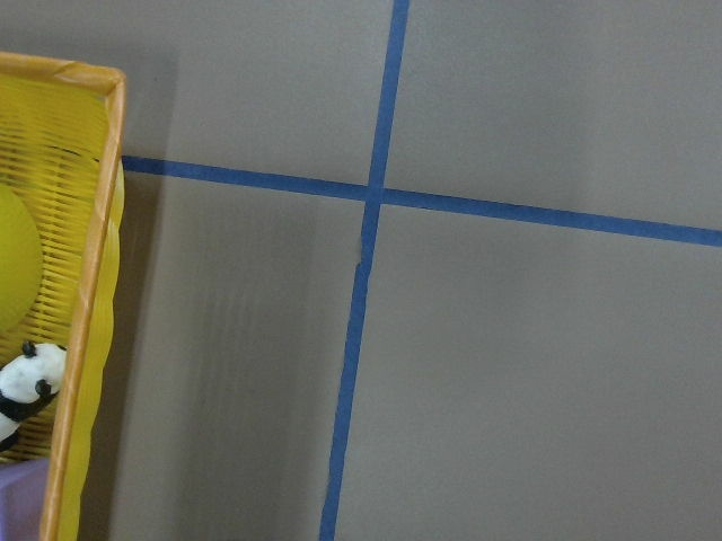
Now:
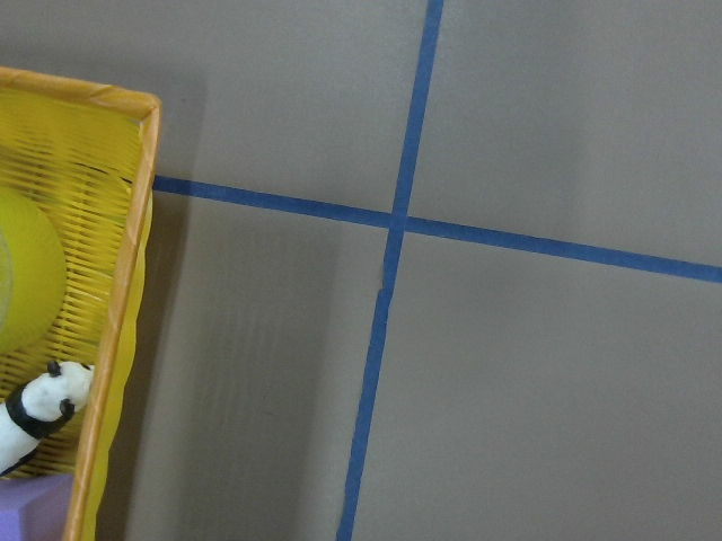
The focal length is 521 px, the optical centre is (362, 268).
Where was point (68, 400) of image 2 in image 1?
[44, 381]
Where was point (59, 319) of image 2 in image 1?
[37, 303]
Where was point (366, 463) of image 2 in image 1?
[349, 439]
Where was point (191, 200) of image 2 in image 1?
[165, 179]
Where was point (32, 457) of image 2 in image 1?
[14, 441]
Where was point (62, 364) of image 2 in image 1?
[38, 345]
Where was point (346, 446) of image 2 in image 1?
[330, 422]
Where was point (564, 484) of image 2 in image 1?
[551, 453]
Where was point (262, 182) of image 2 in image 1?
[236, 158]
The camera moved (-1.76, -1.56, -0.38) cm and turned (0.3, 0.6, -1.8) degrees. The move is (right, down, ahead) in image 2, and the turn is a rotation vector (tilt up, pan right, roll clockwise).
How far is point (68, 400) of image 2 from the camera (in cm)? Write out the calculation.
Match in image 1: (44, 381)
Lens distortion: small
With the camera's turn undone = (44, 381) rotated by (-0.3, -0.6, 1.8) degrees = (33, 374)
Disparity in x = 33 − 68 = -35 px
Pixels from centre = 33 − 362 = -329 px
Depth = (focal length × move right − pixels from centre × move ahead) ÷ disparity = (521 × (-1.76) − (-329) × (-0.38)) ÷ (-35) = (-916.96 − 125.02) ÷ (-35) = -1041.98 ÷ (-35) = 29.8 cm
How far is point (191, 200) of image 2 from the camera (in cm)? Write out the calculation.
Match in image 1: (165, 179)
Lens distortion: small
With the camera's turn undone = (165, 179) rotated by (-0.3, -0.6, 1.8) degrees = (162, 175)
Disparity in x = 162 − 191 = -29 px
Pixels from centre = 162 − 362 = -200 px
Depth = (focal length × move right − pixels from centre × move ahead) ÷ disparity = (521 × (-1.76) − (-200) × (-0.38)) ÷ (-29) = (-916.96 − 76) ÷ (-29) = -992.96 ÷ (-29) = 34.2 cm
